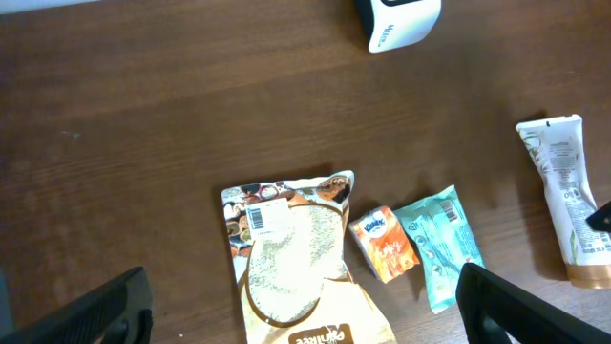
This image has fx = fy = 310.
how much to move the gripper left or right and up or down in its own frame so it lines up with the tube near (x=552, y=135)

The gripper should go 31.9 cm right and 5.9 cm down.

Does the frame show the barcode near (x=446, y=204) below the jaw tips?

No.

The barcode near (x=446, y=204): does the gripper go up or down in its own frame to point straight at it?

It's down.

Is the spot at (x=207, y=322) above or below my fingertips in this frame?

In the frame, the spot at (x=207, y=322) is below the fingertips.

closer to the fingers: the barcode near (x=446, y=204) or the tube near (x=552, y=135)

My pick is the barcode.

